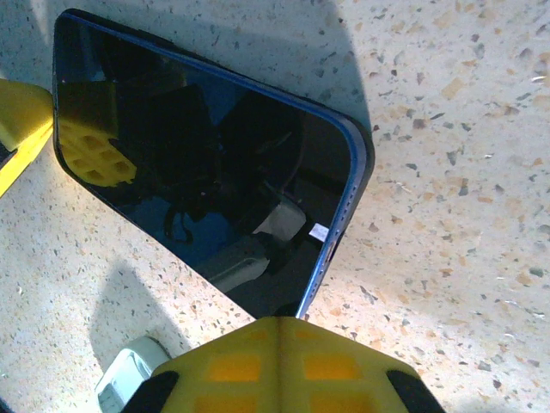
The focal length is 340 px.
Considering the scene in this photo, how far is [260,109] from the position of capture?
10.2 centimetres

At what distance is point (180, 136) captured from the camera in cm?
12.1

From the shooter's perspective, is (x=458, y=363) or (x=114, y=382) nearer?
(x=458, y=363)

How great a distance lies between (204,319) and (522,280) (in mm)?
120

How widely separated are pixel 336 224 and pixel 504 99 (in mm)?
52

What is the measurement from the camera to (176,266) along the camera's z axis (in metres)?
0.153

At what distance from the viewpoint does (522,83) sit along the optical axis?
8.0 cm

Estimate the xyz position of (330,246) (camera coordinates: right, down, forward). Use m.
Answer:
(0.016, 0.011, 0.100)

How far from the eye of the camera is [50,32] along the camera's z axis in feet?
0.550

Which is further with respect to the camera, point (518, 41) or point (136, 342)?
point (136, 342)

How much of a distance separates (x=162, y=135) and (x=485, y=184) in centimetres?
10.6

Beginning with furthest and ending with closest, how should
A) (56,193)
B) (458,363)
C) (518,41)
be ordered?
(56,193), (458,363), (518,41)

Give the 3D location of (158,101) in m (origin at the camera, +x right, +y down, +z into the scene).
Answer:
(-0.043, -0.039, 0.122)

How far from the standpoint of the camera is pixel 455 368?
0.100m

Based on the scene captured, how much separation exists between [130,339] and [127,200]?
8.8cm

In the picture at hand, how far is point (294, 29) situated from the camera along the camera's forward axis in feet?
0.344

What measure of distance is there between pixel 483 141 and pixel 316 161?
1.70 inches

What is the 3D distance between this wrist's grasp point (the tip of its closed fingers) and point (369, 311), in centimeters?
3.4

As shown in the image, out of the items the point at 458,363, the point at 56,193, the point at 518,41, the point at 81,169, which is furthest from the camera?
the point at 56,193

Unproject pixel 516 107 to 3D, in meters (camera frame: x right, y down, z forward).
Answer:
(0.058, -0.025, 0.081)

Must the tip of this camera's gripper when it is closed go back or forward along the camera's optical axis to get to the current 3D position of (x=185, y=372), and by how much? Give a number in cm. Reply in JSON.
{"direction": "back", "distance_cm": 3.0}

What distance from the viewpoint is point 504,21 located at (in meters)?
0.079

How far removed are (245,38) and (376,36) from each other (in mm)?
45

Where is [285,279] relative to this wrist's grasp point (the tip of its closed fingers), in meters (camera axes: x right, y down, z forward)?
(0.002, -0.012, 0.017)

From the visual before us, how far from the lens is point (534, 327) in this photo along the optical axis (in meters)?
0.088

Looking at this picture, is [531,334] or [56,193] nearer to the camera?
[531,334]

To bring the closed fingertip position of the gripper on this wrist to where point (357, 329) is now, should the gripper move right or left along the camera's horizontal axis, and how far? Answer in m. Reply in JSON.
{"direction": "right", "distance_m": 0.026}
